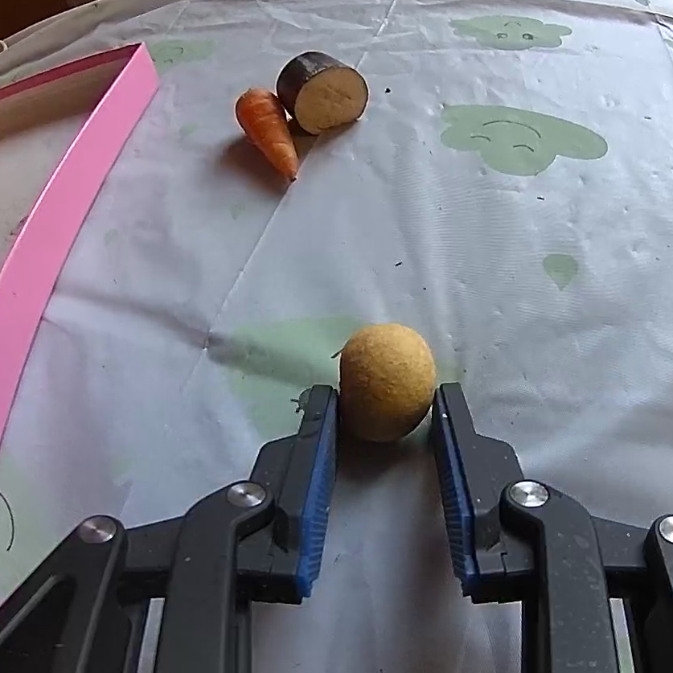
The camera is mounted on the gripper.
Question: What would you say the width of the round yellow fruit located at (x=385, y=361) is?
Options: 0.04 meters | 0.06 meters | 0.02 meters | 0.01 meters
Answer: 0.02 meters

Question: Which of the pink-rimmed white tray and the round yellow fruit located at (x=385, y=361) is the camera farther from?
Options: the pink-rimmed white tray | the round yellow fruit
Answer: the pink-rimmed white tray

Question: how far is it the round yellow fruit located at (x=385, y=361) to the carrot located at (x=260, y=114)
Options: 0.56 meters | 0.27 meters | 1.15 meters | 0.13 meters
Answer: 0.13 meters

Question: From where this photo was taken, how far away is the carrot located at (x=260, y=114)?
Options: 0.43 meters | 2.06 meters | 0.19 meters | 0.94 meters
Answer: 0.19 meters

